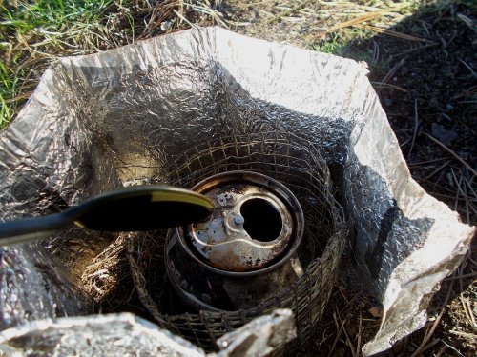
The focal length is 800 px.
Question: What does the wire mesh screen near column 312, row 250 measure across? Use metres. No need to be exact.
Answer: ~0.10 m

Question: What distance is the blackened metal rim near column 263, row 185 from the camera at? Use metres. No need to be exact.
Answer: ~0.34 m

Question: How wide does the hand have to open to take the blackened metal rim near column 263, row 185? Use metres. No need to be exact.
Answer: ~0.05 m

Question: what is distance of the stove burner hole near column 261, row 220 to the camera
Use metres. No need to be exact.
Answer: ~0.35 m

